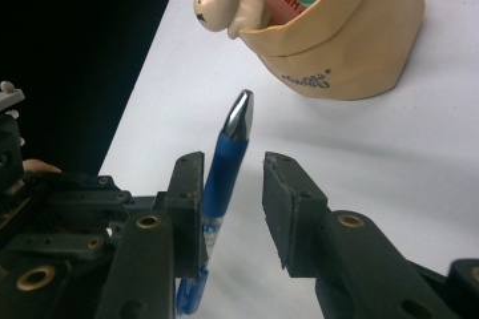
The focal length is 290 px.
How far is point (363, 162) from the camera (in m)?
0.16
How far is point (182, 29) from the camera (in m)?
0.42
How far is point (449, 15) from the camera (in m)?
0.15
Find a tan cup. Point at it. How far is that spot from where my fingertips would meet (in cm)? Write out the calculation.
Where the fingertips would meet: at (231, 175), depth ≈ 11.2 cm
Tan cup: at (339, 53), depth ≈ 13.4 cm
Ahead = object depth - fingertip depth = 13.4 - 11.2 = 2.2 cm
Right of the fingertips ≈ 5.3 cm
Down from the fingertips ≈ -5.6 cm
Straight-line distance = sqrt(ahead^2 + right^2 + down^2) = sqrt(2.2^2 + 5.3^2 + (-5.6)^2) = 8.0 cm
